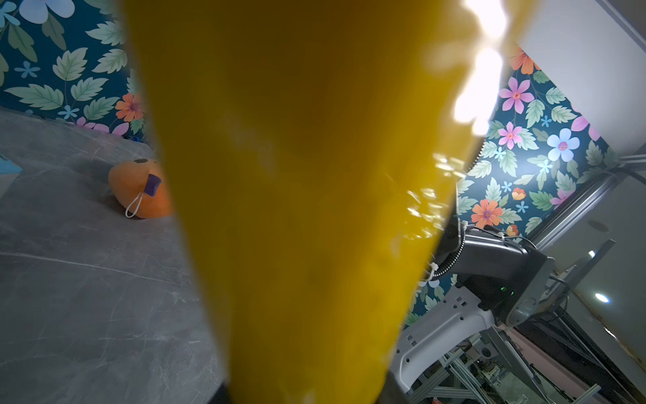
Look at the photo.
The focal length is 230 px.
Query: Now determine: the spot at <561, 57> or the spot at <74, 334>, which is farther from the camera?
Result: spot at <561, 57>
Query: Can you tell how far the spot at <567, 193> is from the camera, in cm? A rough figure will do. Number only.
Result: 65
Query: depth of the spot at <172, 252>
Measure in cm. A rough figure will do. Number only.
Result: 43
Query: How far does the spot at <261, 349> lie from the point of view of this shot, in cm? A rough figure will do. Number only.
Result: 6
Query: What distance separates the spot at <187, 373> from the camera, in cm? A rough figure will do. Number only.
Result: 29
Query: What's the distance from my viewpoint to the spot at <105, 170>, in cm? A rough figure will do. Number only.
Result: 45
